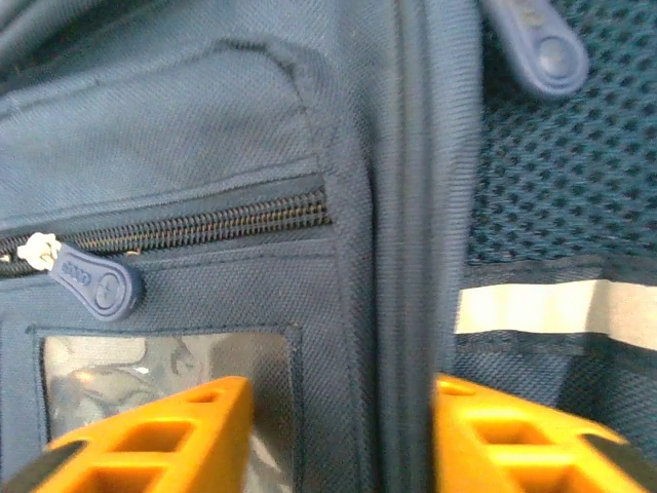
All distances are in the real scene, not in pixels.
The spot at pixel (324,93) and the spot at pixel (502,349) are 6 cm apart.
The spot at pixel (313,159) sits 8 cm from the camera.
In camera coordinates, the spot at pixel (189,402) has a depth of 8 cm.
Between the spot at pixel (420,342) and the spot at pixel (313,159), the distance is 4 cm.
The spot at pixel (502,349) is at a depth of 9 cm.
The direct distance between the spot at pixel (55,231) and the spot at pixel (442,266) works out to 11 cm.
